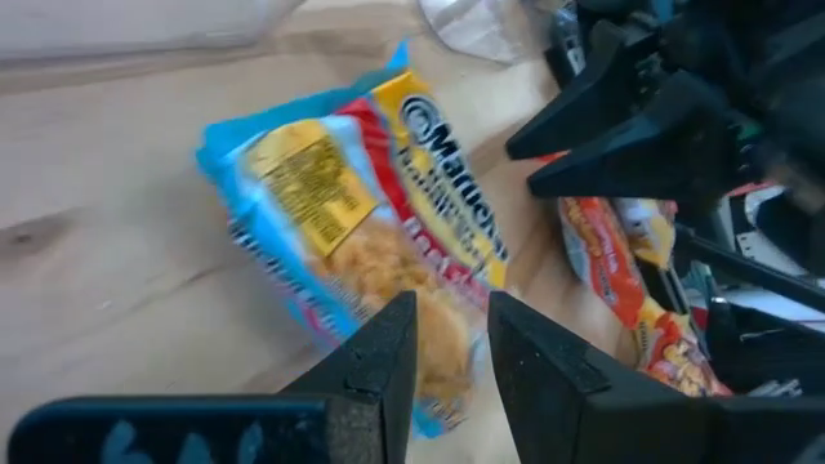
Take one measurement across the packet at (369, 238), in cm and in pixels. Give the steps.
Real span ~ 12.6 cm
Endpoints: (301, 99), (460, 422)
Span in pixels = sqrt((460 - 301)**2 + (422 - 99)**2) = 360 px
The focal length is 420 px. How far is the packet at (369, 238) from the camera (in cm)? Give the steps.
Distance = focal length * real span / span in pixels = 420 * 12.6 / 360 = 14.7 cm
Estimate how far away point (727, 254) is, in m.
0.46
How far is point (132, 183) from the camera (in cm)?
12.1
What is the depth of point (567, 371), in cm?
6.4
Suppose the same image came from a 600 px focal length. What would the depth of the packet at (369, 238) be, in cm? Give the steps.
Distance = focal length * real span / span in pixels = 600 * 12.6 / 360 = 21.0 cm
